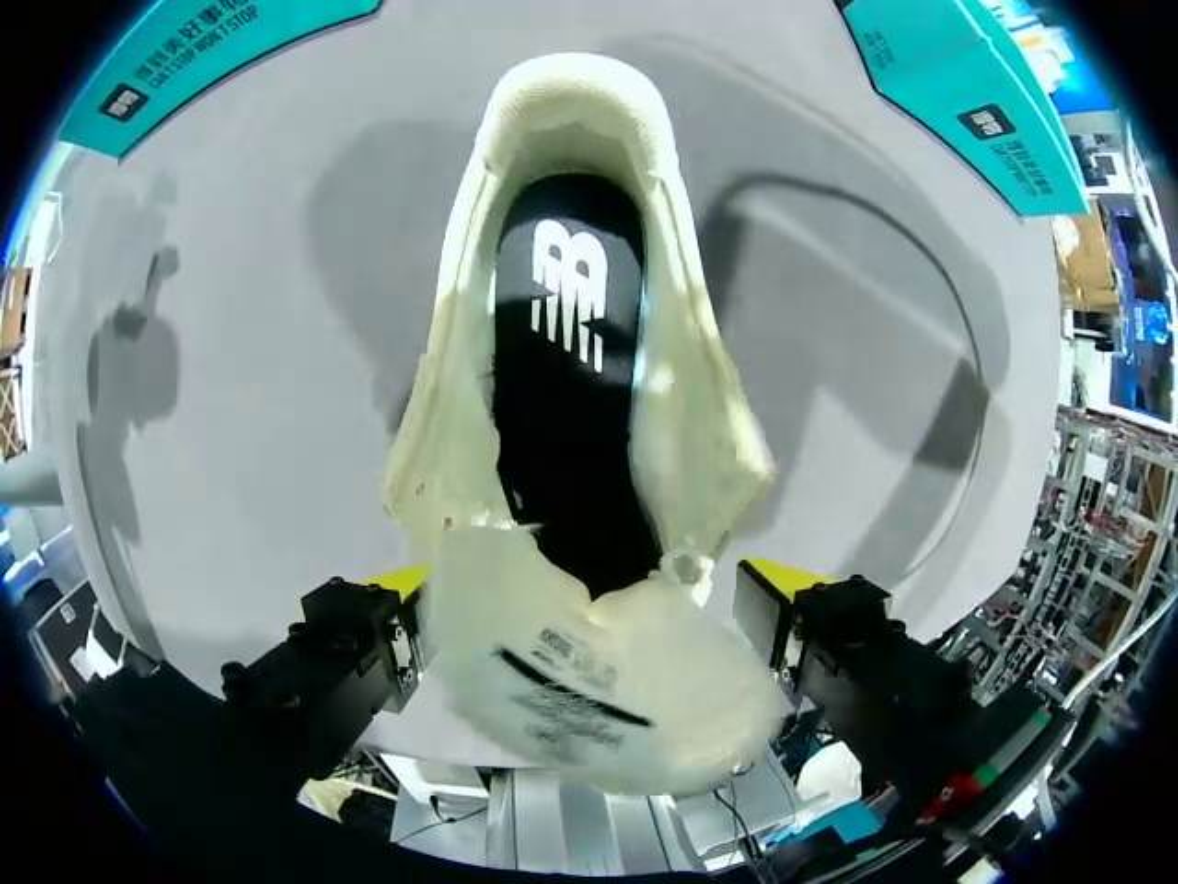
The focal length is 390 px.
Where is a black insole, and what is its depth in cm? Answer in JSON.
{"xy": [571, 267], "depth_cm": 14.1}
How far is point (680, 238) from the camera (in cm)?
10.4
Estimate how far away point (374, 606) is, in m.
0.069
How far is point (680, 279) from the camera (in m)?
0.109
